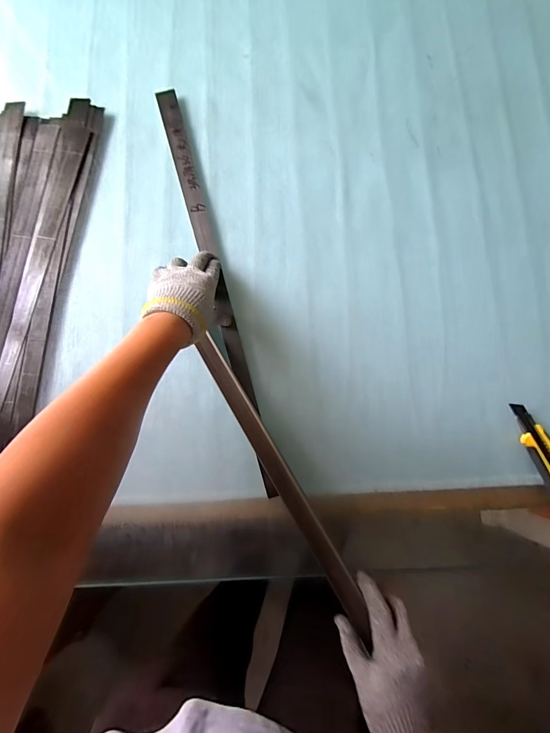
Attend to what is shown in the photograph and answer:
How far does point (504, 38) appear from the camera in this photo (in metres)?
0.603

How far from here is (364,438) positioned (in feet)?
1.522

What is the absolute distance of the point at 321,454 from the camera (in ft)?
1.497

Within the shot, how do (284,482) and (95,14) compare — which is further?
(95,14)

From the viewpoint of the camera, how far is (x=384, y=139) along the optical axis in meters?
0.548

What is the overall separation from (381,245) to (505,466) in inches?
14.13

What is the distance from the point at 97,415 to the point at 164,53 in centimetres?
66.4

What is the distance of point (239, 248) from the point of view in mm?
512

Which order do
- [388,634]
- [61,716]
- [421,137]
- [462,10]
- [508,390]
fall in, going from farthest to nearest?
1. [61,716]
2. [462,10]
3. [421,137]
4. [508,390]
5. [388,634]

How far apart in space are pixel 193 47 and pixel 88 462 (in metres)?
0.712

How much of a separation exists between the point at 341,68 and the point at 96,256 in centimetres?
52.1

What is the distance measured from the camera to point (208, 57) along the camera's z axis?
58.1 cm

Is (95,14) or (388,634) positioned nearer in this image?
(388,634)

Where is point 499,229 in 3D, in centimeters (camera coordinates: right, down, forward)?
(35.5, -21.8, 53.1)

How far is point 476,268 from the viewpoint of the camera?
514 millimetres

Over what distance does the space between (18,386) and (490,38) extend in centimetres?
97.0

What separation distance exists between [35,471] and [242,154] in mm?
532

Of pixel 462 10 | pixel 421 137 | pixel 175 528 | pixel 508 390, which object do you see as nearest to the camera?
pixel 175 528

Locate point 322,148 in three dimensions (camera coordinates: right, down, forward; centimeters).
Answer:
(7.8, -35.4, 54.3)

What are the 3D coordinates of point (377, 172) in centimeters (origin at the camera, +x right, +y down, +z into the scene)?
(16.4, -30.9, 53.6)

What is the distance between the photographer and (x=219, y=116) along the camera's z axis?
557mm

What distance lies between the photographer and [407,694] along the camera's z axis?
317 millimetres

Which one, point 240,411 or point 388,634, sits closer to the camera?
point 388,634
